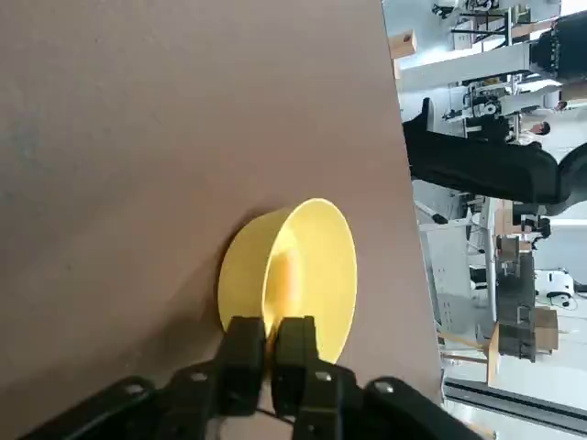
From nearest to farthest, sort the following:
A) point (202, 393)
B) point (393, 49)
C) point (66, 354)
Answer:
point (202, 393) → point (66, 354) → point (393, 49)

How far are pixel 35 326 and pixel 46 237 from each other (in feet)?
0.11

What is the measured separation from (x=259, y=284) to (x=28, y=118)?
0.390 ft

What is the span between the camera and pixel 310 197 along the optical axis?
307 millimetres

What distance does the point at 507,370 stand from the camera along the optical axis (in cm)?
289.8

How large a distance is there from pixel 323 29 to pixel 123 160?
244 mm

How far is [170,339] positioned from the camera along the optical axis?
0.19 m

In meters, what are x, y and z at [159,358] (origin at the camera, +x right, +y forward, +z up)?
(-0.070, 0.180, -0.069)

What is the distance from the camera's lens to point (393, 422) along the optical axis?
91 mm

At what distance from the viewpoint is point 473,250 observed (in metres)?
2.41

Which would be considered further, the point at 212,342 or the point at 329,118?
the point at 329,118

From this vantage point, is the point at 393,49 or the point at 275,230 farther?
the point at 393,49

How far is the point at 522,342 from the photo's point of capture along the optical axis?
2.64 meters

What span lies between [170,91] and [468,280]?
2738 mm

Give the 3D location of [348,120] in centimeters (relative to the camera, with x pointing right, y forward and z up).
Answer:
(5.5, 37.3, 10.9)

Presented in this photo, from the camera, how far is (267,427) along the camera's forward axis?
0.26m

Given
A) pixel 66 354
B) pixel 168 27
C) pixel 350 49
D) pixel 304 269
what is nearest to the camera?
pixel 66 354

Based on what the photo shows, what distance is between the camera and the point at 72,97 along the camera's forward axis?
146 millimetres

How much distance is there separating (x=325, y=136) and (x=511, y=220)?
240.0 cm

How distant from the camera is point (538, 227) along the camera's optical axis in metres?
2.72

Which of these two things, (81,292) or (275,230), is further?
(275,230)

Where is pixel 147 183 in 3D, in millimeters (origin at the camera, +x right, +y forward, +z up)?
(-74, 175, 20)
